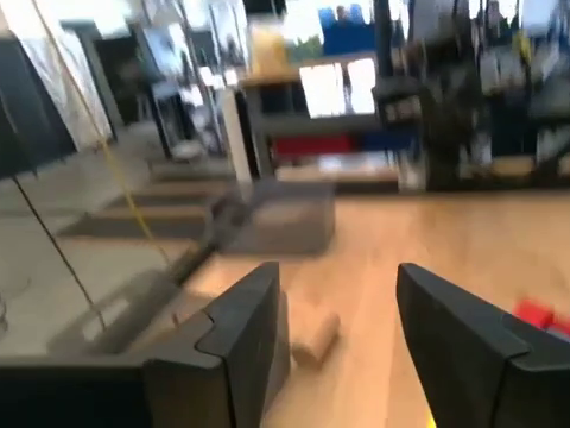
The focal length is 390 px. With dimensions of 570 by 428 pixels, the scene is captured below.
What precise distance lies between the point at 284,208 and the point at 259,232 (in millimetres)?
114

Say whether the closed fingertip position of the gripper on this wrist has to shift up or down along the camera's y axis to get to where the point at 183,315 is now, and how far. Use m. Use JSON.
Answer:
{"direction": "down", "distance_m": 0.098}

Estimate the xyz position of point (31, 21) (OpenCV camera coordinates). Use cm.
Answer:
(-238.9, -181.1, 374.9)

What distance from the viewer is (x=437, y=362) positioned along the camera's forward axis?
3.16 inches

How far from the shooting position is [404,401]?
32.0cm

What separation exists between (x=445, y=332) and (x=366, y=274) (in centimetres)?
43.0

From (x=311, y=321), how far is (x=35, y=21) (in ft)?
14.933

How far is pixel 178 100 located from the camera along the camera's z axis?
13.218 feet

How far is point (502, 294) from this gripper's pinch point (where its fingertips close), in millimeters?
385

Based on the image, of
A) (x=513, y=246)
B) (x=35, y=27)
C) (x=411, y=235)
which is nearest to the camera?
(x=513, y=246)

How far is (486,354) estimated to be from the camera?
0.062 m

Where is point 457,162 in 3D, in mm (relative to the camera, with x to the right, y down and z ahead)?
(311, -93, 673)

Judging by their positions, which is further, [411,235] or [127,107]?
[127,107]

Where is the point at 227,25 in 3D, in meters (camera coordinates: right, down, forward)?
(-0.524, -1.727, 3.564)

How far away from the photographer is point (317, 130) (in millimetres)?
2221

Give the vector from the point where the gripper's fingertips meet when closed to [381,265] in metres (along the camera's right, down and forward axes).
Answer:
(0.113, 0.049, 0.398)

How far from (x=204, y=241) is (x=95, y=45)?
4.185 metres

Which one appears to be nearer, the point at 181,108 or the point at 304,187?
the point at 304,187

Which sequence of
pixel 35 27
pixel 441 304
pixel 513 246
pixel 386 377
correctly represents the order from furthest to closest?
pixel 35 27, pixel 513 246, pixel 386 377, pixel 441 304

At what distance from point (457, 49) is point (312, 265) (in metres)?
0.337

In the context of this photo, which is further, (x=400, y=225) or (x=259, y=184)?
(x=259, y=184)

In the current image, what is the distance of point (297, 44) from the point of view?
2145 millimetres

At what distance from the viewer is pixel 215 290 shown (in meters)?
0.526

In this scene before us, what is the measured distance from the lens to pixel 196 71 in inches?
151.47

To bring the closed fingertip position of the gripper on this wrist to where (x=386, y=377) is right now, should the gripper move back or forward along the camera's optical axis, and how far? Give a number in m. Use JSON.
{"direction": "forward", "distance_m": 0.236}

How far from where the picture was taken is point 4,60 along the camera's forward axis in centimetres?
365.1

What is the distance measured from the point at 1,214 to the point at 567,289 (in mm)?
4360
